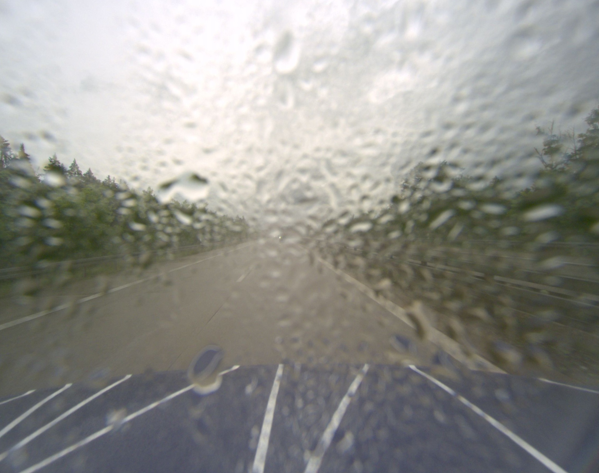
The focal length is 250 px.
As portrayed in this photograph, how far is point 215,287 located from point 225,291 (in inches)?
27.5

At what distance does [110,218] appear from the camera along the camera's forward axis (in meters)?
16.0

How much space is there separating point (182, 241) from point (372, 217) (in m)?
40.2

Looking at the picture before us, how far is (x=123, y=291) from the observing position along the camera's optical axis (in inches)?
303

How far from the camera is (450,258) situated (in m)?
16.2

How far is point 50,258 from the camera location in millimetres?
11251

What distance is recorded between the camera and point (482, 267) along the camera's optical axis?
1208 centimetres

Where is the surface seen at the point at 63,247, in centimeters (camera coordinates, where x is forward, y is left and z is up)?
(1158, 1151, -56)

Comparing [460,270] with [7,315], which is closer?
[7,315]

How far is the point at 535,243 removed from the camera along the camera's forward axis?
671 inches

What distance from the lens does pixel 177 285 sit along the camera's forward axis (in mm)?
8401

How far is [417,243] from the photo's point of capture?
103 feet

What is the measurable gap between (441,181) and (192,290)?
244ft

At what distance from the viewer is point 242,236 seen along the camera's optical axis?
7202 cm

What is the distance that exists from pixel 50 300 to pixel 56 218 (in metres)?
6.51

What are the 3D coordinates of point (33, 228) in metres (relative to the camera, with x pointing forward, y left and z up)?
(10.38, 11.72, 0.35)

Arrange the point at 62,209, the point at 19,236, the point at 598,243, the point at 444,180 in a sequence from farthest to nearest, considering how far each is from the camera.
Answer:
the point at 444,180 → the point at 598,243 → the point at 62,209 → the point at 19,236

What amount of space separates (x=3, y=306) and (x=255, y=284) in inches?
267

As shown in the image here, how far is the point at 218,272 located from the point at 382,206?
42.2 metres

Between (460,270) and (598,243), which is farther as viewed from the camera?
(598,243)

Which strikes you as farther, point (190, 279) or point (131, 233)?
point (131, 233)

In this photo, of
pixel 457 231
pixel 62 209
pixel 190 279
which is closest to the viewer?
pixel 190 279

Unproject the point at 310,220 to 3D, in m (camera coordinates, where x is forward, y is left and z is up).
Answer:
(3.86, -0.15, 0.24)
